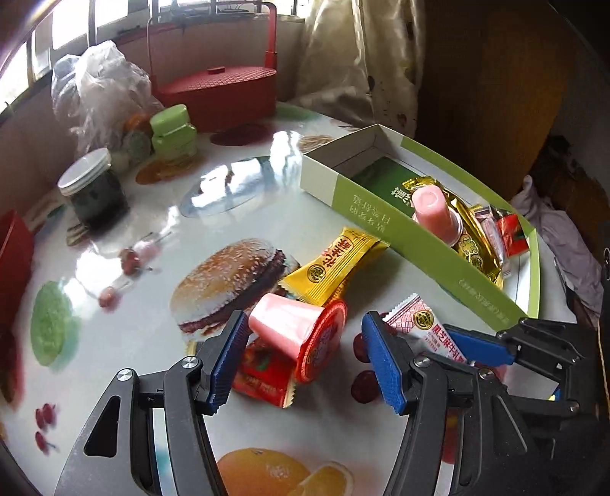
How far does the camera sit from pixel (x=278, y=407)? (Unit: millimetres) No need to be exact. Tell me briefly.
Roughly 109mm from the viewpoint.
Please tell me the depth of pixel (x=426, y=205) as seen from the camera. (Unit: millimetres) No need to be exact. Tell me briefly.
Looks like 149mm.
What's the camera-distance offset of pixel (x=220, y=219) beyond pixel (x=172, y=271)? (Unit: millimetres) No need to be exact. Tell me briefly.
About 33mm further away.
please estimate depth for pixel (x=175, y=298)
(Unit: millimetres) No need to be exact. Answer in a sentence.
I'd estimate 142mm.
Compute the norm of the vector from pixel (x=175, y=298) to pixel (x=239, y=76). (Unit: millimetres) No need to be exact. Tell me briefly.
roughly 331mm
Tell me the distance between the camera and pixel (x=239, y=76). (Unit: millimetres) No need to be exact. Answer in a sentence.
It's roughly 272mm from the lens.
Quick one: depth of pixel (x=215, y=309)? (Unit: millimetres) No need to be exact. Answer in a sentence.
It's roughly 141mm from the lens.
